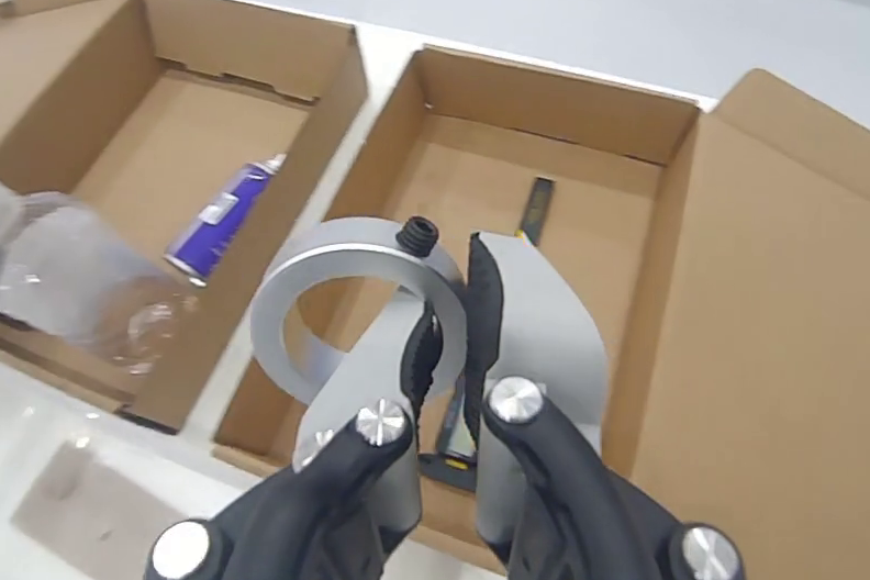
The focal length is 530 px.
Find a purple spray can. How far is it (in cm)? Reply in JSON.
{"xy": [229, 219], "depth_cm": 36.2}
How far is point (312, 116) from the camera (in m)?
0.378
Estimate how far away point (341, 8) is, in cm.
179.1
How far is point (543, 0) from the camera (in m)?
1.749
